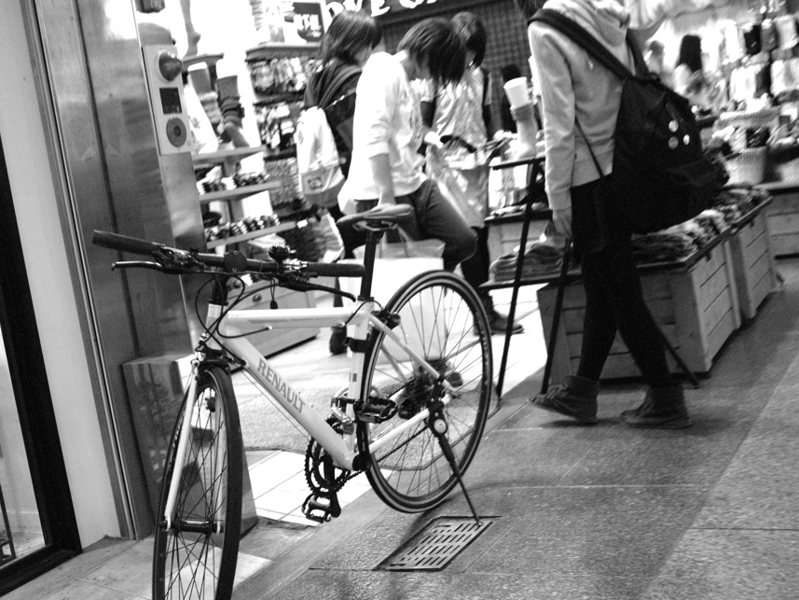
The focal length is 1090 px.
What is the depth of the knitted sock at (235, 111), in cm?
556.6
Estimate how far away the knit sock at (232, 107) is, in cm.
556.6
